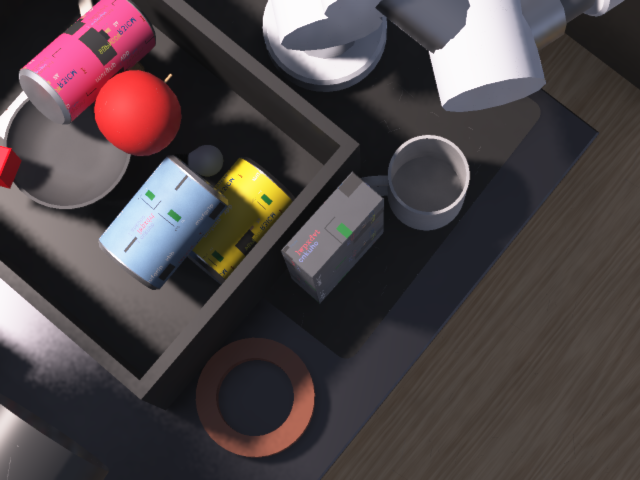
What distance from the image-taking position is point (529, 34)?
55.99 inches

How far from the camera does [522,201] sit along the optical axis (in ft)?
5.273

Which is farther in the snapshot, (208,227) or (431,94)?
(431,94)

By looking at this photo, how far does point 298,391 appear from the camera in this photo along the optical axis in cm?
156.1

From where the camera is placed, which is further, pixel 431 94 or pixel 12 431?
pixel 431 94

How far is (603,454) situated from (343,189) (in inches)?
47.33

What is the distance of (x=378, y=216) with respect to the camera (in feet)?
4.865

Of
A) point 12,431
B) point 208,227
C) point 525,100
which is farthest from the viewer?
point 525,100

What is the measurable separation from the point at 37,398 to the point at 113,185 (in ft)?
0.783

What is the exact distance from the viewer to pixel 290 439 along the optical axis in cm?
155.3

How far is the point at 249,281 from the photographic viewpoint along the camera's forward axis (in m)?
1.466

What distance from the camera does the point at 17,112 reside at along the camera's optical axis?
1.529 m

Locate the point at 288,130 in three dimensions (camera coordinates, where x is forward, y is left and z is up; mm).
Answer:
(1591, 31, 108)

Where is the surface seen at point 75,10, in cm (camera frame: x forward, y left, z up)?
(165.2, 25.1, 23.6)

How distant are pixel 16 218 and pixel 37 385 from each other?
17.0 centimetres

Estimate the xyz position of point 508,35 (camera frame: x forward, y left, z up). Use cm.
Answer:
(140.4, -16.5, 17.9)

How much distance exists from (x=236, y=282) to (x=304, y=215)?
9.2cm

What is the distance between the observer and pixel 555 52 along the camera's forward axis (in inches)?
102.19

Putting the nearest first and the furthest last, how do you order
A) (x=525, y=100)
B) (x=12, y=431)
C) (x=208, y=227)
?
(x=12, y=431)
(x=208, y=227)
(x=525, y=100)

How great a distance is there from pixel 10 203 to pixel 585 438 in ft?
3.890

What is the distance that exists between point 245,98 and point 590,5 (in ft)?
1.184

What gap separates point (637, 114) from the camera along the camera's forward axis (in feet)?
8.446

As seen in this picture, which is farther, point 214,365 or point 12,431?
point 214,365
